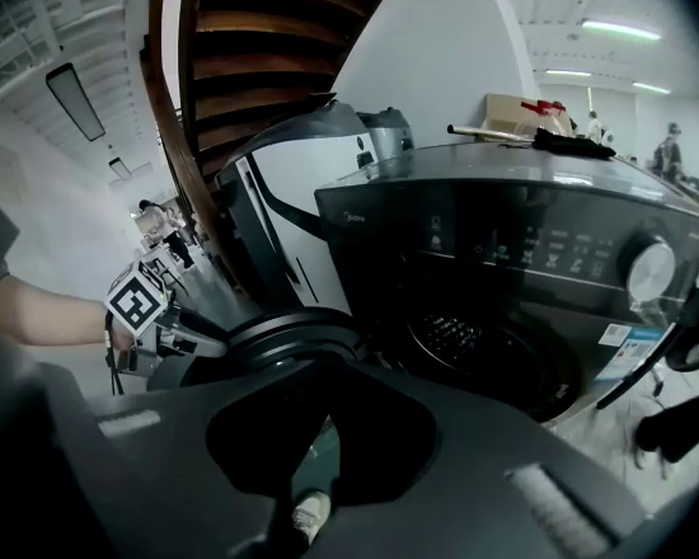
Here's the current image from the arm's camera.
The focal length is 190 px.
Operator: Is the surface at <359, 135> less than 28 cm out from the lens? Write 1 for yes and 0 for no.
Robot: 0
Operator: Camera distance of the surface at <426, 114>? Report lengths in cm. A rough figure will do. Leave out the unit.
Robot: 108
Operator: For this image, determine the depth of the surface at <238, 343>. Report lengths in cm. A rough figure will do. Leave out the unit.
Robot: 30
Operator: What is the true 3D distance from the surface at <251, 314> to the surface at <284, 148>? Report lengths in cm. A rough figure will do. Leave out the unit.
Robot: 146
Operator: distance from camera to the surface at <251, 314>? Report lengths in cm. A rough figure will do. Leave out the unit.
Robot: 156
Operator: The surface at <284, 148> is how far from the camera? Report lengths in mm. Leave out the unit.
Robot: 480
